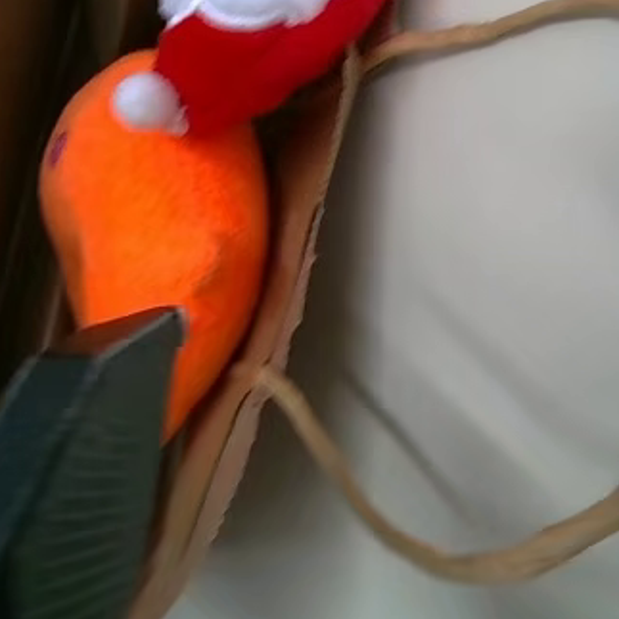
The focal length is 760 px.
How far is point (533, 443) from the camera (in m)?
0.13
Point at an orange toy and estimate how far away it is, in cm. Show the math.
Position in the image: (154, 215)
Edges: (71, 302), (261, 160)
Span in the image = √((261 − 71)² + (302 − 160)²) = 237 px
Real span ≈ 4.9 cm
Distance = focal length × real span / span in the image = 760 × 4.9 / 237 = 15.7 cm
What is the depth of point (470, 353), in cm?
14.2
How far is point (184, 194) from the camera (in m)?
0.15
